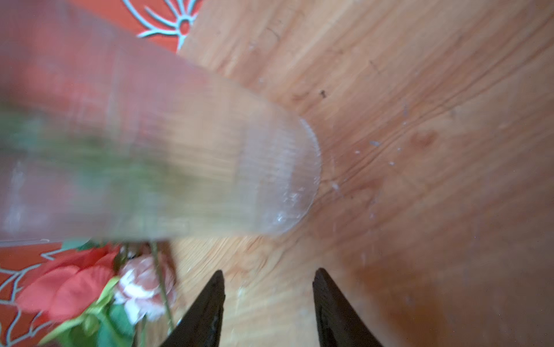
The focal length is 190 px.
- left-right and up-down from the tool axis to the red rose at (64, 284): left: 0.194 m, then down: 0.089 m
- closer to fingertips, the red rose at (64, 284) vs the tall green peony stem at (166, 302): the tall green peony stem
